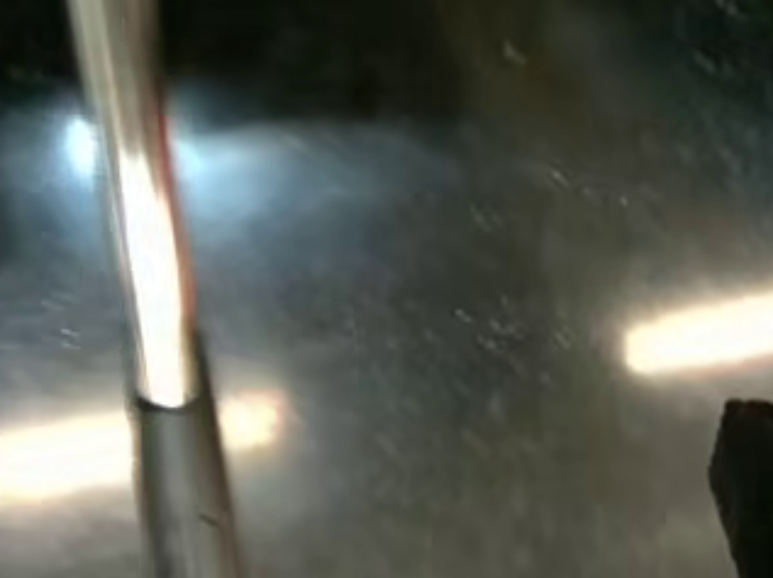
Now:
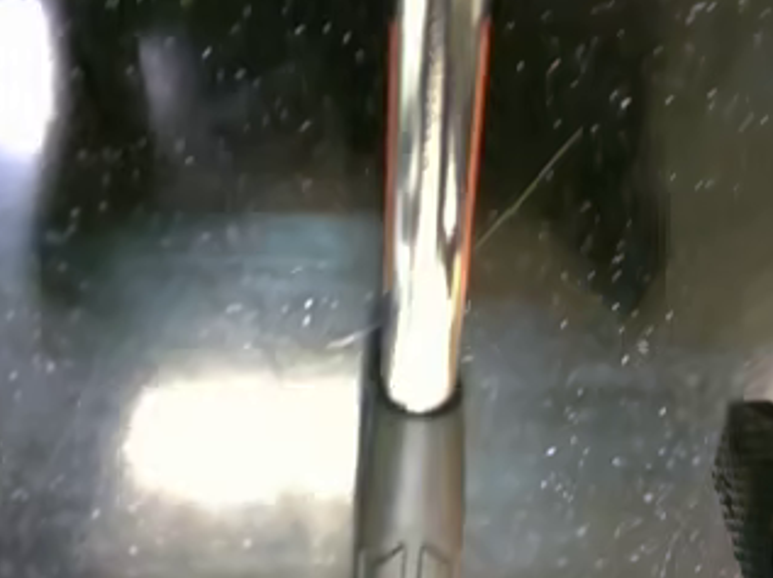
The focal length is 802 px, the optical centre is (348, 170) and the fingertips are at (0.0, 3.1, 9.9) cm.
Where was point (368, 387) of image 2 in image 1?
[130, 395]
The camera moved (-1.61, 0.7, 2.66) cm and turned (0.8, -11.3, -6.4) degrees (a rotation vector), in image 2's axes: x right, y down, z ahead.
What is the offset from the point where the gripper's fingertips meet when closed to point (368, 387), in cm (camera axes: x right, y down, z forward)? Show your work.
Match in image 1: (130, 395)
Lens distortion: small
Corrected for the turn = (130, 395) rotated by (-0.8, 11.3, 6.4) degrees = (269, 383)
Parallax in x = 269 - 368 = -99 px
Pixels from centre = 269 - 348 = -79 px
Depth = (focal length * move right - pixels from centre * move ahead) / parallax = (802 * (-1.61) - (-79) * 2.66) / (-99) = (-1291.22 - (-210.14)) / (-99) = -1081.08 / (-99) = 10.9 cm
Right of the camera = (x - centre x) * depth / focal length = (368 - 348) * 10.9 / 802 = 0.3 cm
Down from the camera = (y - centre y) * depth / focal length = (387 - 170) * 10.9 / 802 = 2.9 cm
Offset = (right, down, depth) - fingertips = (0.3, 2.9, 10.9) - (0.0, 3.1, 9.9) = (0.3, -0.2, 1.0) cm
Between the fingers? maybe
